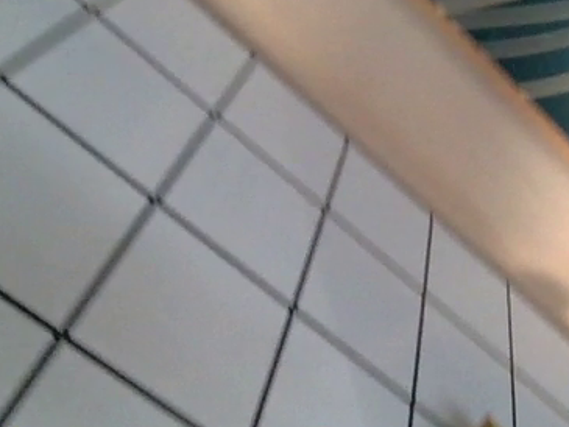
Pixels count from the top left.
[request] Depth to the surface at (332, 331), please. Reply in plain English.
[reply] Close to 0.363 m.
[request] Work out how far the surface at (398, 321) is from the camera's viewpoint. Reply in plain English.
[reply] That's 0.411 m.
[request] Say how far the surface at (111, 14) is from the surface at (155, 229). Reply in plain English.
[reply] roughly 0.161 m
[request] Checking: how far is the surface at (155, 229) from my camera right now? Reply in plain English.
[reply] Somewhere near 0.318 m.
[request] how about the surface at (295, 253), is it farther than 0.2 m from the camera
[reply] yes
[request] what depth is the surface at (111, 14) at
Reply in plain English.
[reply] Looks like 0.396 m.
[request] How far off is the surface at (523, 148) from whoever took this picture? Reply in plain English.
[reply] Close to 0.518 m.
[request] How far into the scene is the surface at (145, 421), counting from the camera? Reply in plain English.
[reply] Close to 0.254 m.
